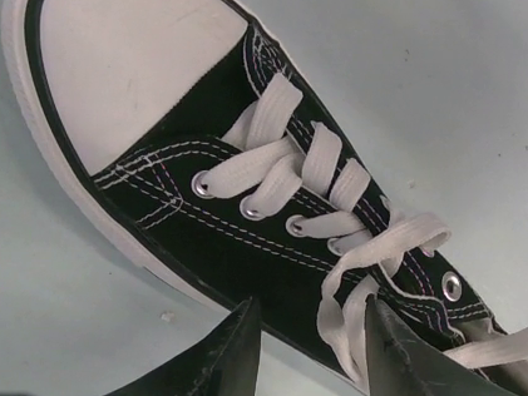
So is the shoe at (x=177, y=123) left of the fingers, or right of them? -> left
What's the approach distance from the fingertips to the shoe at (x=177, y=123)? -> about 42 mm
